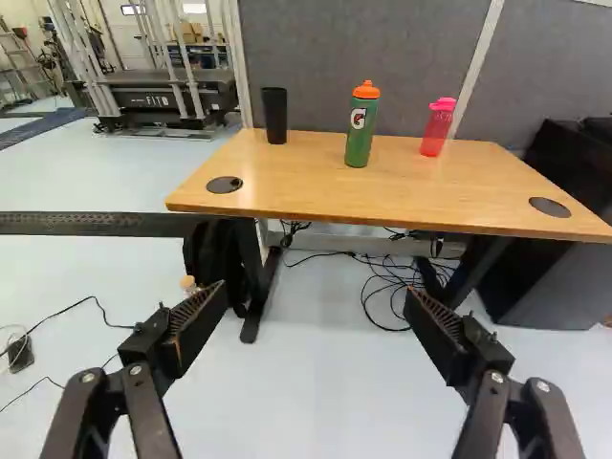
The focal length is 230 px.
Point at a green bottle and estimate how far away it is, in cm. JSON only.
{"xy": [360, 139], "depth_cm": 62.6}
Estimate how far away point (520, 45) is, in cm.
73.5
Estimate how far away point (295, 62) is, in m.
0.815
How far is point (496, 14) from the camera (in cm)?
68.9
